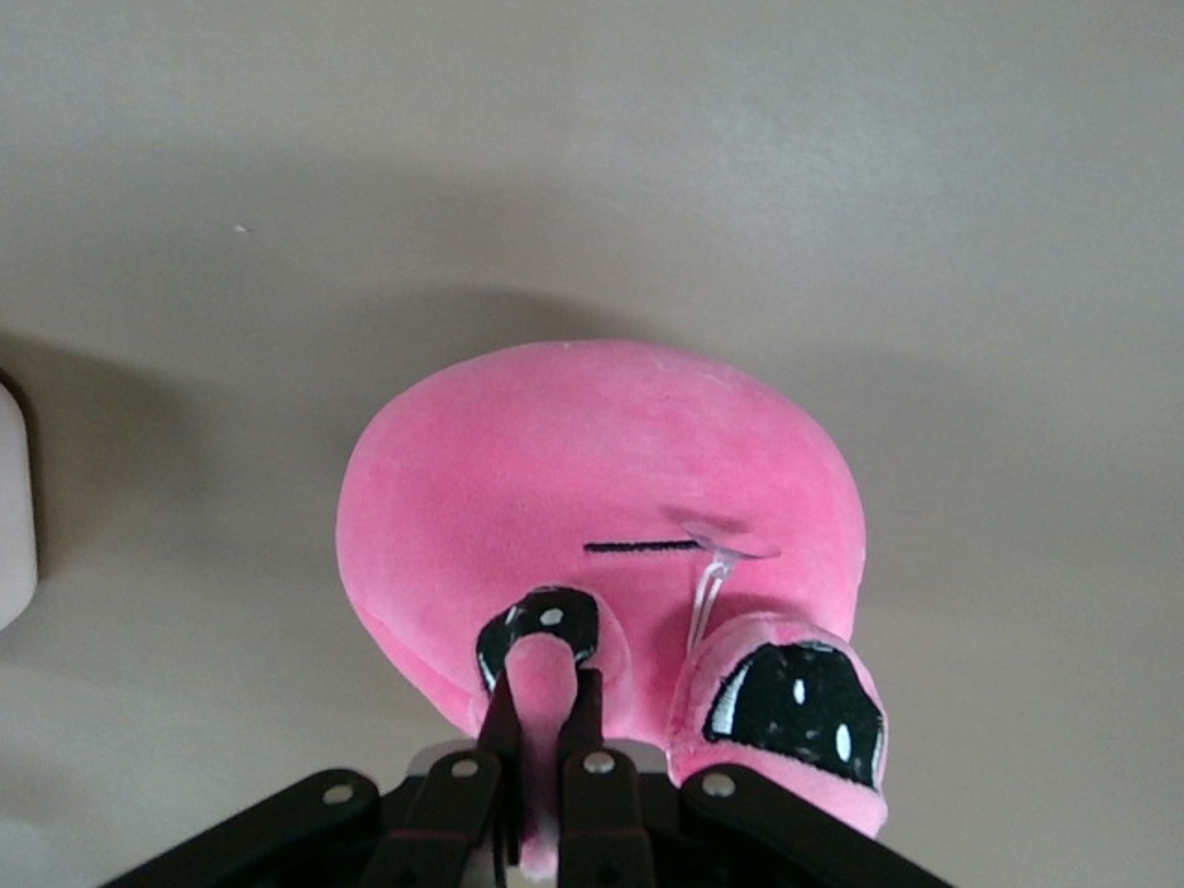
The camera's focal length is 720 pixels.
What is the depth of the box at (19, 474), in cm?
48.6
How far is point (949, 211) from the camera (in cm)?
38.4
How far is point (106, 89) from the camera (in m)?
0.387
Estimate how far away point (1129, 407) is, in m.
0.415
